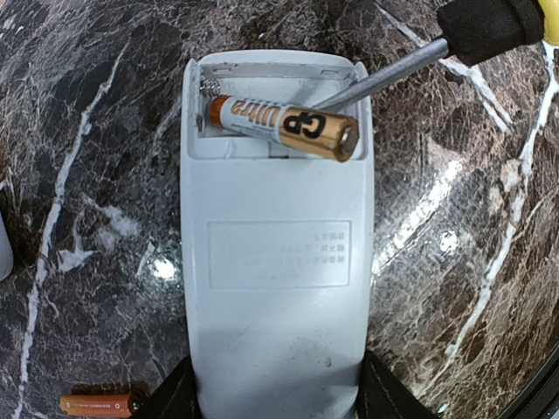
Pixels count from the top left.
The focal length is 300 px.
Prompt: With depth held fixed, what translation aligns the gripper with the orange-gold battery @ (328, 135) in mm? Just the number. Use signs: + is right and up.
Response: 10, 76

Prompt: How far do I need to slide sideways to line up with the yellow-handled screwdriver @ (482, 30) in mm? Just the number. Count right as positive.
Response: 34

Prompt: Measure how far the white casing @ (278, 229) is from the gripper's fingertips. Report lengths in mm. Just the number.
Response: 52

